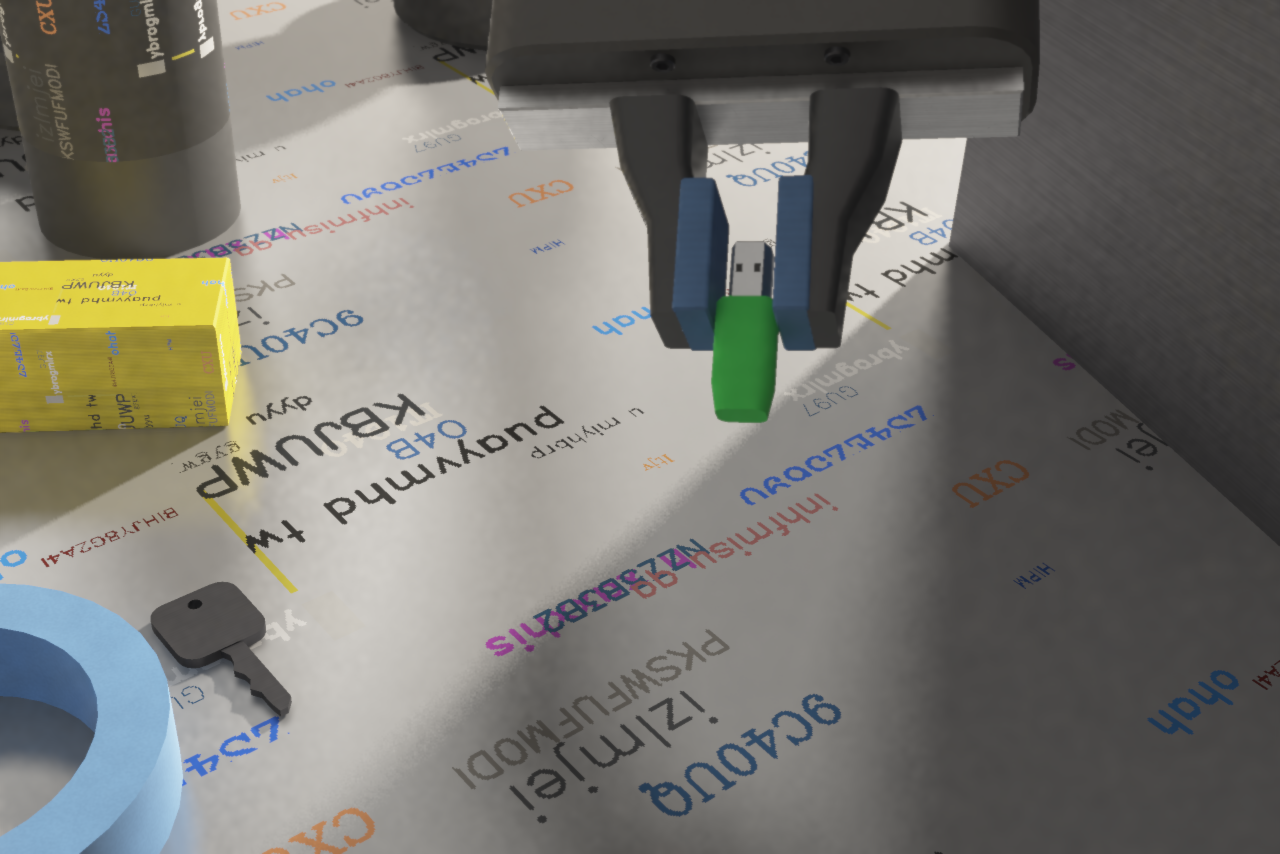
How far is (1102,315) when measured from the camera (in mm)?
545

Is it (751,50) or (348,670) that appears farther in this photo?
(348,670)

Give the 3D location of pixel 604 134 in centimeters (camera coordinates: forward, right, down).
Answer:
(33.4, -0.7, -6.1)

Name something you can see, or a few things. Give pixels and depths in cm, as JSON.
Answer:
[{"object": "plug", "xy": [746, 338], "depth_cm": 30.5}]

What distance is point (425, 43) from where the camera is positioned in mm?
777

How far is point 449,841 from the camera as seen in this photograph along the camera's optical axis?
0.381 m

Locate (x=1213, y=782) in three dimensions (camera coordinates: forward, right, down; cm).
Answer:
(40.6, 14.4, 9.0)

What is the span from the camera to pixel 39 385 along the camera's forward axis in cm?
49.8

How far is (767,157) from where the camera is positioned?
68.9cm

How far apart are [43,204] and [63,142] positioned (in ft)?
0.116

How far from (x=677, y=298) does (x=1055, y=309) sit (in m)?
0.302

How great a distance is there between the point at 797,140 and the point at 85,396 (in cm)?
27.1

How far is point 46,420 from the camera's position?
19.89 inches

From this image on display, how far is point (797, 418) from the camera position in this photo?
0.530 meters

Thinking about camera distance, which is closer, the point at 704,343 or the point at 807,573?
the point at 704,343

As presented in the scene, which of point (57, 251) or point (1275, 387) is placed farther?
point (57, 251)

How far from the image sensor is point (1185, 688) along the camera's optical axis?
0.433 m

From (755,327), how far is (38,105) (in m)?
0.363
